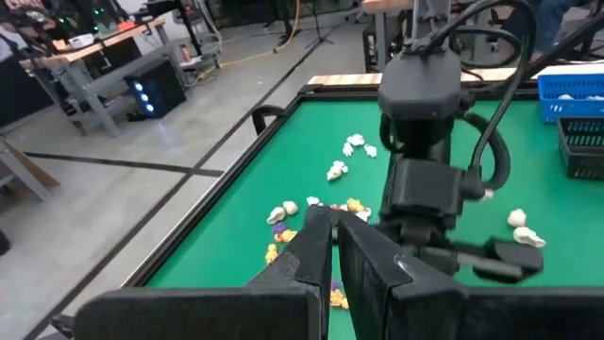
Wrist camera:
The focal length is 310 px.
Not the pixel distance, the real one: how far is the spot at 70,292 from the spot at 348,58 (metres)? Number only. 2.991
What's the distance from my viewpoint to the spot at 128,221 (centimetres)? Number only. 192.8
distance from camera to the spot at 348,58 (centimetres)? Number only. 323.3
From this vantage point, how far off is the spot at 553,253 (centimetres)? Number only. 38.6
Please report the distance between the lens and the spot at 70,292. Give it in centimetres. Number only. 157.2
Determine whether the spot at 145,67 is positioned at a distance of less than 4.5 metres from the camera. yes
